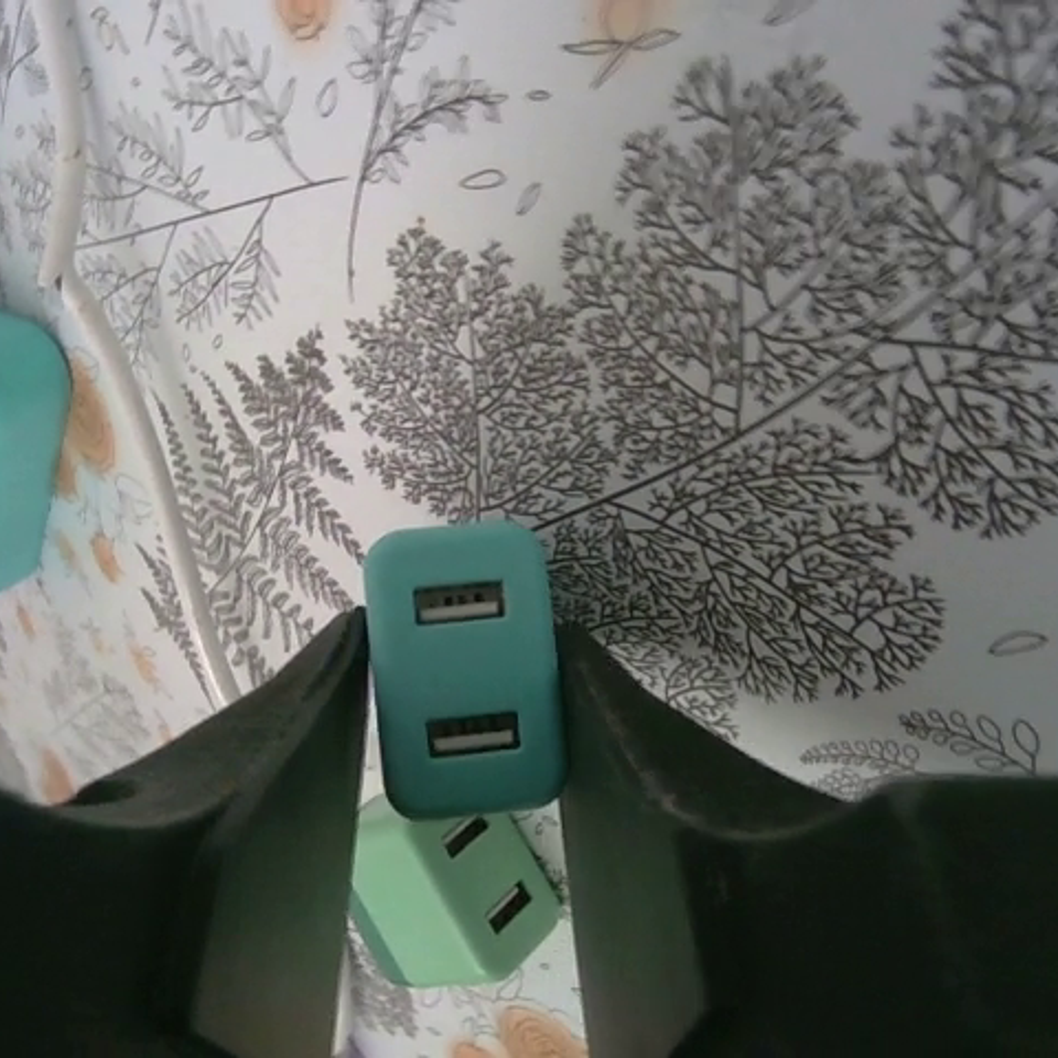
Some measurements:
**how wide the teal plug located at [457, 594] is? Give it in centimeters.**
2.7 centimeters

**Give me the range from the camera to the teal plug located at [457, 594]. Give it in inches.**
5.0 inches

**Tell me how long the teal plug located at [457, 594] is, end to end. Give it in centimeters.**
4.2 centimeters

